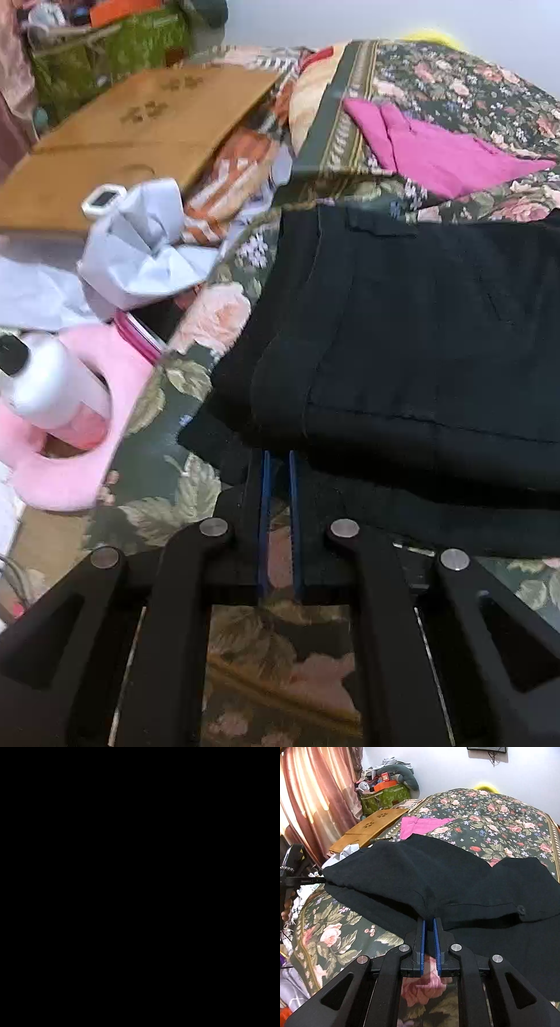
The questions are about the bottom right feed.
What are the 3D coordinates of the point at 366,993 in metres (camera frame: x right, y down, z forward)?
(-0.028, 0.054, 0.048)

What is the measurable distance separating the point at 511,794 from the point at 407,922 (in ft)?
5.174

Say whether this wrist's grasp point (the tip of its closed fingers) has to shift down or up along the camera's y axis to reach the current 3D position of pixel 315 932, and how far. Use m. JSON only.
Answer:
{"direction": "down", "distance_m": 0.022}

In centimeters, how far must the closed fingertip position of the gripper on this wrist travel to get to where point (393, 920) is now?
3.5

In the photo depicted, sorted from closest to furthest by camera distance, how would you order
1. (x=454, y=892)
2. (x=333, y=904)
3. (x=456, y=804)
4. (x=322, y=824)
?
(x=454, y=892) → (x=333, y=904) → (x=456, y=804) → (x=322, y=824)

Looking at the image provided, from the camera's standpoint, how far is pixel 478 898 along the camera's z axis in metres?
0.143

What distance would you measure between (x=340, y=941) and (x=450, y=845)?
26.3 centimetres

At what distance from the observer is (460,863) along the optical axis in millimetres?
228

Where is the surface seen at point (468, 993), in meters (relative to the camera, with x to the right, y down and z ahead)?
(0.020, 0.046, 0.040)

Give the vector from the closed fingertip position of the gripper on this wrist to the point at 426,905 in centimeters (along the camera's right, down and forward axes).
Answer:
(-0.1, -2.1, 0.4)

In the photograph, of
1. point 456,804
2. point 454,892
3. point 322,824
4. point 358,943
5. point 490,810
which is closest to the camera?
point 358,943

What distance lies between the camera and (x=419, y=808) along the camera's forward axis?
0.629m

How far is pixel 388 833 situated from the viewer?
0.533 m

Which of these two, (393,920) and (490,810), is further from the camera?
(490,810)

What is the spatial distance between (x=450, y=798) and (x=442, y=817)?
18.0 centimetres

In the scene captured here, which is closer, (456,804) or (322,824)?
(456,804)

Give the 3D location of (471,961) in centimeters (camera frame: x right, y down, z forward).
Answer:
(2.8, 4.1, 6.0)

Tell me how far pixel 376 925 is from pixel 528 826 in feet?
1.941

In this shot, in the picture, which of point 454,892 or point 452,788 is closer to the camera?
point 454,892

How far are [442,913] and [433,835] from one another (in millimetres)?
283

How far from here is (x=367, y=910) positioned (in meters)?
0.147

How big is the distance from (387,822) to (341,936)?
0.721m

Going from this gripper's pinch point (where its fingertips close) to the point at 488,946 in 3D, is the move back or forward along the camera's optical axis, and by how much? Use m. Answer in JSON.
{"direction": "back", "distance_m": 0.020}

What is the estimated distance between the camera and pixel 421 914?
120mm

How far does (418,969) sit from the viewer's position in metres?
0.061

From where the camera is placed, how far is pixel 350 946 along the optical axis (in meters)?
0.117

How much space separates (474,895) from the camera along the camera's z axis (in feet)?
0.478
